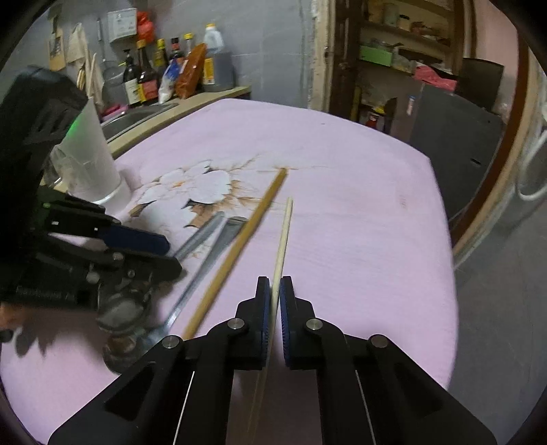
The Euclidean distance from the pale chopstick at (284,227) to the surface at (224,302) measures 8 cm.
The distance separating the surface at (190,91) and the surface at (135,304) is roughly 66 cm.
Along the camera's viewing axis, the pale chopstick at (284,227) is 17 cm out.
The depth at the surface at (135,304) is 12 cm.
